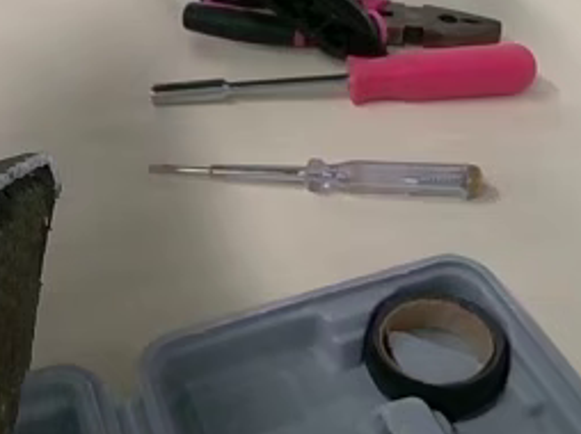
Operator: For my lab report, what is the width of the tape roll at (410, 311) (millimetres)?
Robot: It measures about 44mm.
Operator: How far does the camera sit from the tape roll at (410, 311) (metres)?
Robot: It's about 0.291m away.
